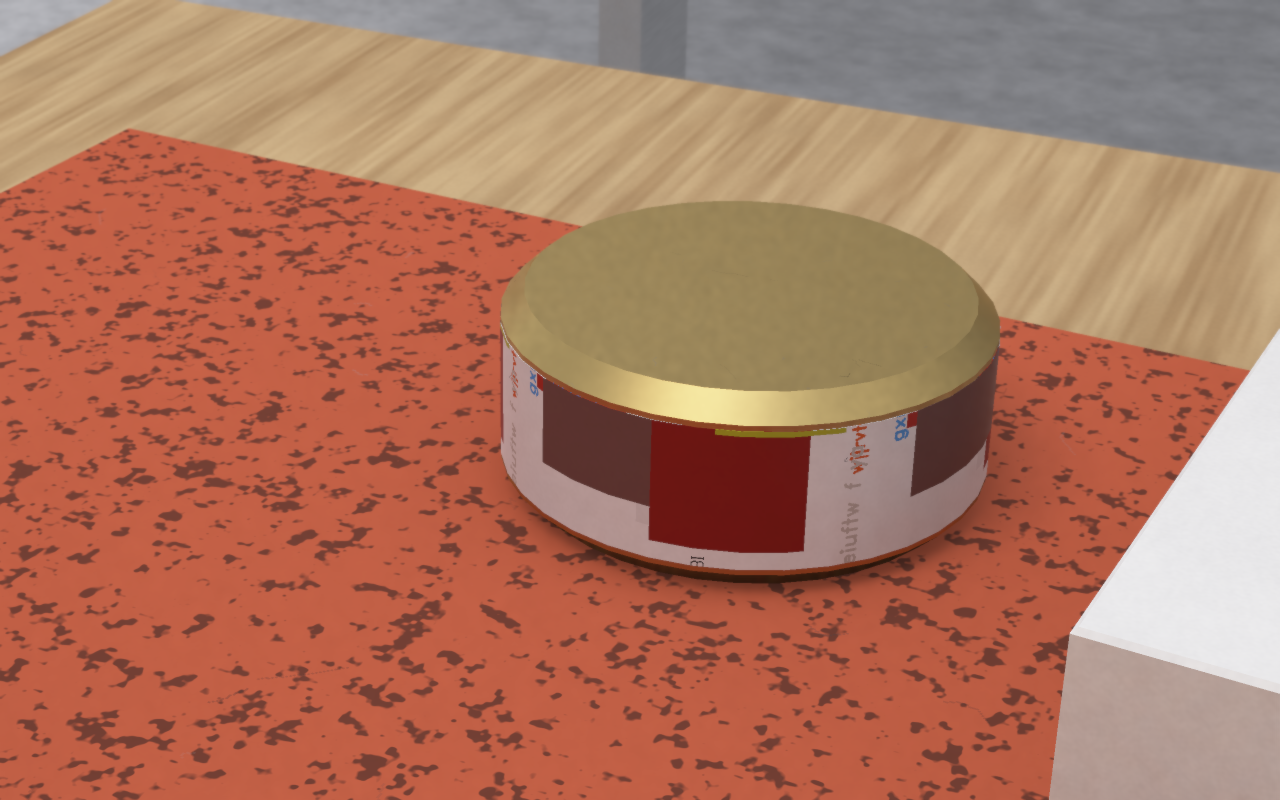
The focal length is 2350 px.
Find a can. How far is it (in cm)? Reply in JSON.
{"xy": [747, 390], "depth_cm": 36.6}
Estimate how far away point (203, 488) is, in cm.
40.5
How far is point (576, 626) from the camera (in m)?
0.37
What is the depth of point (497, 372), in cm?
44.7
